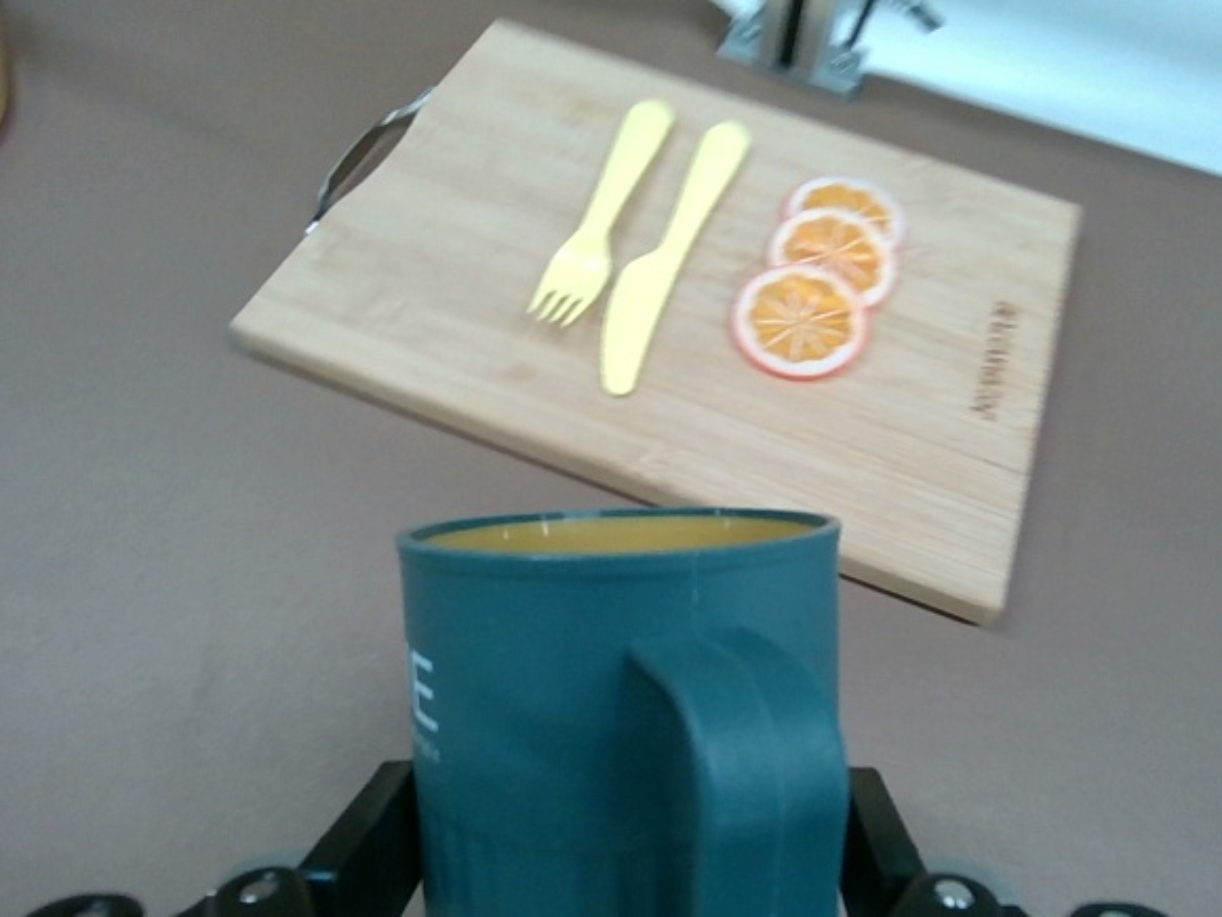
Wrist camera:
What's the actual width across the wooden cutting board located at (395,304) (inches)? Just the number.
12.6
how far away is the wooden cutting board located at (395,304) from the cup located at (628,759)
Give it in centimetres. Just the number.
29.7
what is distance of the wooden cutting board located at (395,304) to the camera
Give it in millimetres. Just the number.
345
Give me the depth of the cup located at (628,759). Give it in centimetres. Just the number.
9.9
